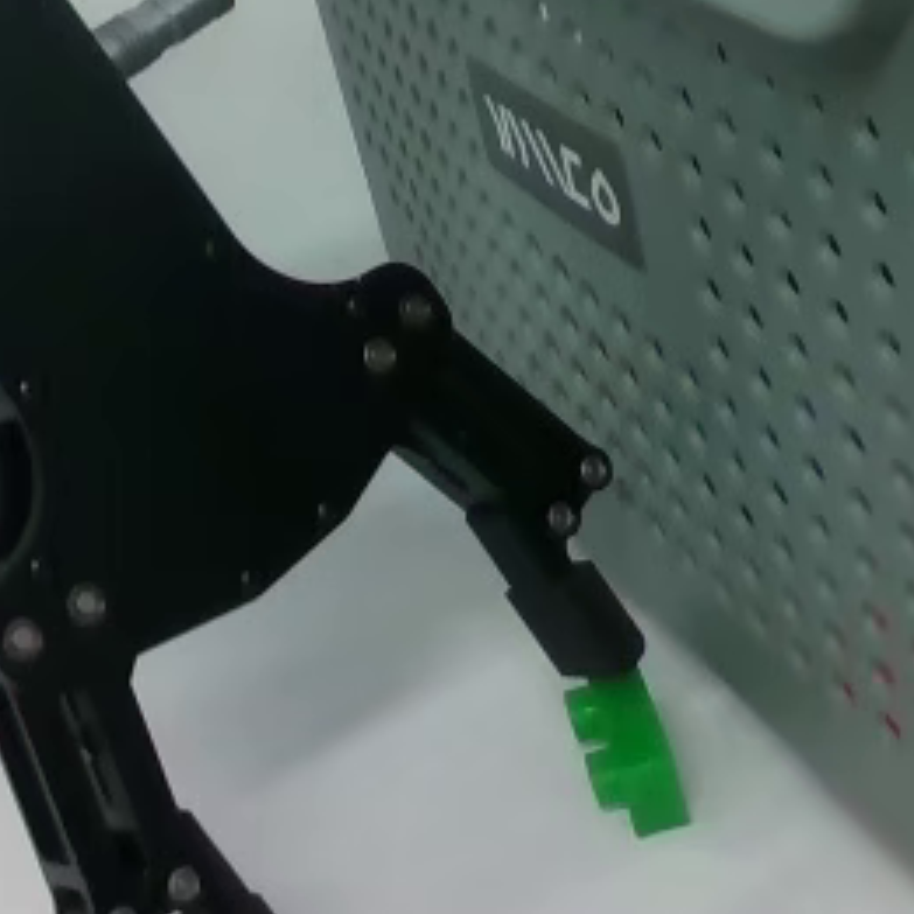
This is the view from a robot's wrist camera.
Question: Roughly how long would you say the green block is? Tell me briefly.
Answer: Best guess, 25 millimeters.

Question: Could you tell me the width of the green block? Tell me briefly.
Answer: That'd be about 14 millimeters.

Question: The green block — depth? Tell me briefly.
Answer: Around 345 millimeters.

